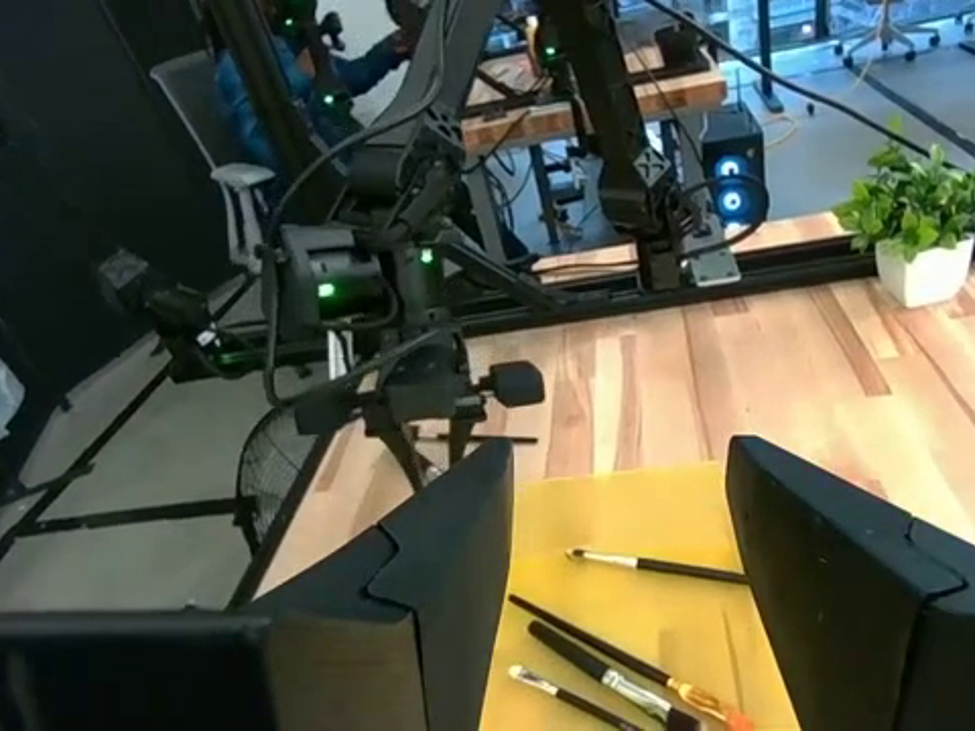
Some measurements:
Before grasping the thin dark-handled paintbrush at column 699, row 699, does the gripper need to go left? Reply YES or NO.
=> NO
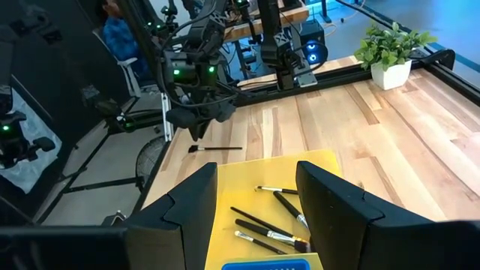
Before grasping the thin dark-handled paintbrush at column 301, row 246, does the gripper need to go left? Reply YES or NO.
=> NO
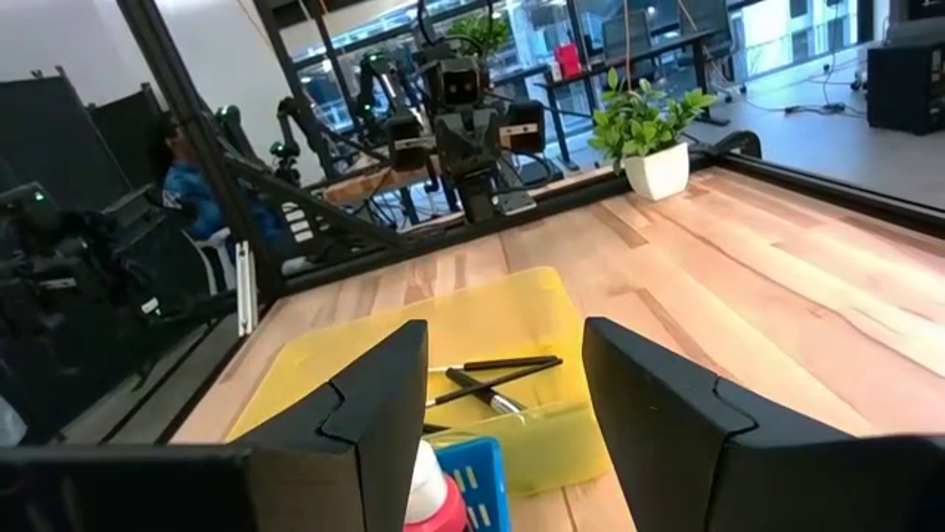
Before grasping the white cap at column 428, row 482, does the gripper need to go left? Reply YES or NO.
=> YES
